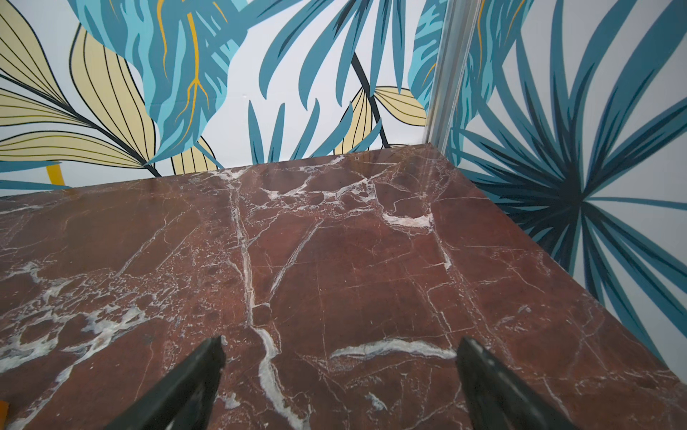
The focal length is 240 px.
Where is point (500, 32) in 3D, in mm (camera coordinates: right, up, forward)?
(223, 229, 331)

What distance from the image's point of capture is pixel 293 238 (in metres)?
0.30

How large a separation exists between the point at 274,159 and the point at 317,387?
1.228 ft

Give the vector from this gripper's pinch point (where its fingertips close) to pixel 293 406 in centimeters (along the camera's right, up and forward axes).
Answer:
(-3.3, -8.2, 8.1)

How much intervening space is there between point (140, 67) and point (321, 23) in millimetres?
273

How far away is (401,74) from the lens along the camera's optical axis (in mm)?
432

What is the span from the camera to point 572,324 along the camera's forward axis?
8.38 inches

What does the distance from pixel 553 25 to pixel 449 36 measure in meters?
0.16

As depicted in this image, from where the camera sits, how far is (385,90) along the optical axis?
0.44m

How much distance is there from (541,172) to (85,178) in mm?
703

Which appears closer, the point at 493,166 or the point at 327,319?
the point at 327,319

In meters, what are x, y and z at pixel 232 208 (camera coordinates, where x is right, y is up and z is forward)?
(-0.153, 0.004, 0.349)

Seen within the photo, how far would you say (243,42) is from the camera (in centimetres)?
36.1

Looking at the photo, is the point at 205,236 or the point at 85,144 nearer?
the point at 205,236

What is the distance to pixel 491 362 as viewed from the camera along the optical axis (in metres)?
0.08

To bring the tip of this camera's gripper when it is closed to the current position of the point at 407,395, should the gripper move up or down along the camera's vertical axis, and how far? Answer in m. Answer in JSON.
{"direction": "down", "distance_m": 0.077}

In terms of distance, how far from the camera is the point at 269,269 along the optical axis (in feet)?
0.88

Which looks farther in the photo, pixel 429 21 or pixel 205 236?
pixel 429 21

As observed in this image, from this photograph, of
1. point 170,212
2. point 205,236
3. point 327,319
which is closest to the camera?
point 327,319

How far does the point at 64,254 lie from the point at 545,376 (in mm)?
509

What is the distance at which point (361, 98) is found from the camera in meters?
0.44

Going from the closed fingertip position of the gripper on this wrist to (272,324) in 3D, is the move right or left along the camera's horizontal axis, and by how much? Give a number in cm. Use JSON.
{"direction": "left", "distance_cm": 6.0}

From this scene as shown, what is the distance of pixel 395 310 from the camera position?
0.23 m

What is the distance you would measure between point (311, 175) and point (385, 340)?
0.27 m

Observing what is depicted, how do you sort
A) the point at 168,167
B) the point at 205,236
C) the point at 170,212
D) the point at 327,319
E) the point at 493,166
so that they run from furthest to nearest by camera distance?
1. the point at 168,167
2. the point at 493,166
3. the point at 170,212
4. the point at 205,236
5. the point at 327,319

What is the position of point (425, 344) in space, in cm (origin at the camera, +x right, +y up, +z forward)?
(7.5, -10.6, 20.5)

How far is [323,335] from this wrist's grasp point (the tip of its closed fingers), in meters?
0.13
